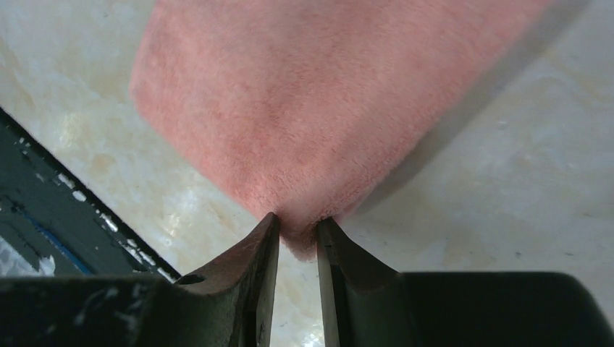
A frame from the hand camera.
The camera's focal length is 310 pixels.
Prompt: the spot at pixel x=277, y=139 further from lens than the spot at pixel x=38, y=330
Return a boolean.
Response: true

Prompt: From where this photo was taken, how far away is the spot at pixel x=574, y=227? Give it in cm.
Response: 11.8 cm

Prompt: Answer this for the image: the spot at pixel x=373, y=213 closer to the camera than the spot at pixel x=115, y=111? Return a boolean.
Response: true

